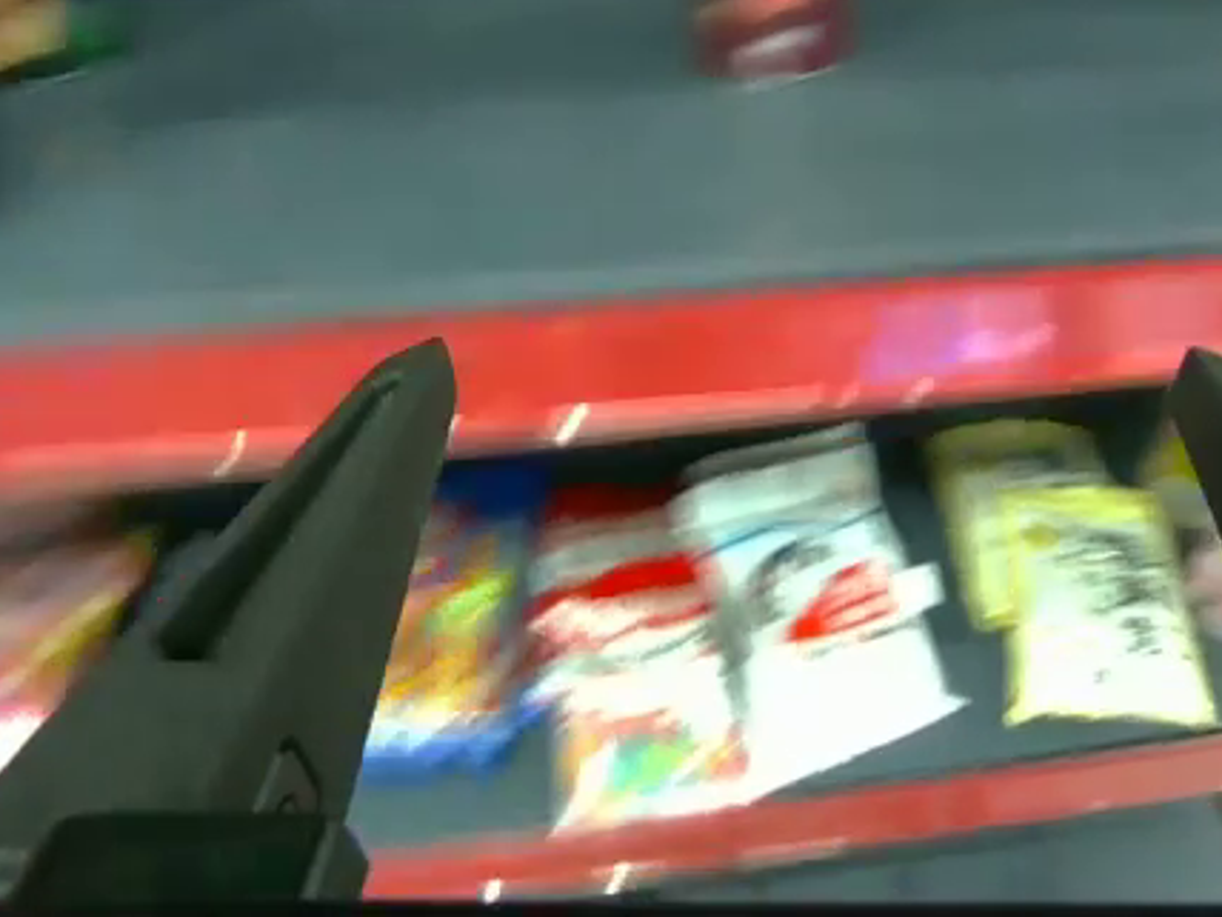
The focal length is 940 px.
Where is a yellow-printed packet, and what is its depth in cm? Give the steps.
Position in the image: (1103, 649)
Opposite edges: (1017, 605), (1183, 605)
Span in the image = 1183 - 1017 = 166 px
Physical span ≈ 12.4 cm
Depth = focal length × physical span / span in the image = 940 × 12.4 / 166 = 70.2 cm
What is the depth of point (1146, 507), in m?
0.749
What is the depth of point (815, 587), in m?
0.664
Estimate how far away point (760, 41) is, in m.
0.401
